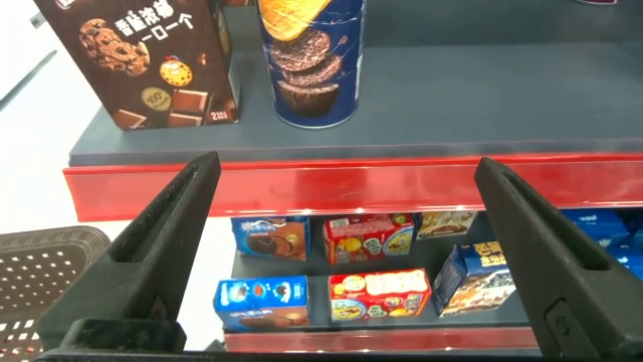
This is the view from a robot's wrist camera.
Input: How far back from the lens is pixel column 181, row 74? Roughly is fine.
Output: 18 cm
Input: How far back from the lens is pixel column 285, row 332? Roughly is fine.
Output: 48 cm
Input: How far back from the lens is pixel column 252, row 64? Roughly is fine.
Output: 25 cm
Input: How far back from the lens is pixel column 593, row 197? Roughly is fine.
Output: 20 cm
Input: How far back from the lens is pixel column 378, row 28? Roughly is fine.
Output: 29 cm
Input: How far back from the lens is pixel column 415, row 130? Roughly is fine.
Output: 20 cm
